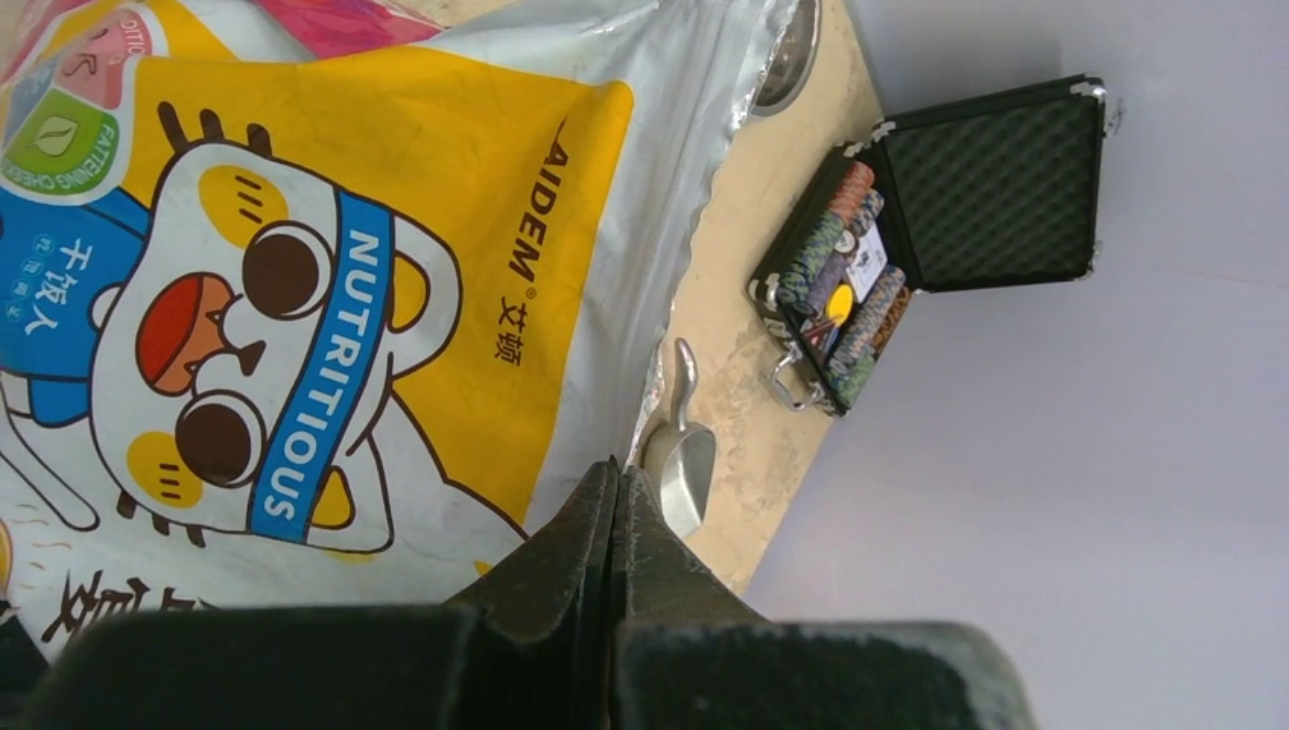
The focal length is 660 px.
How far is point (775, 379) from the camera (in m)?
0.74
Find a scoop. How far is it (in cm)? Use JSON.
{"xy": [683, 441], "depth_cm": 61.7}
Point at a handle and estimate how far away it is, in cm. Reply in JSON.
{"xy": [686, 365], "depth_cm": 57.3}
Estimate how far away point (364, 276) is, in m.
0.17
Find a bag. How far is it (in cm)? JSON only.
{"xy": [347, 250], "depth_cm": 17.2}
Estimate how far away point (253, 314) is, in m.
0.18
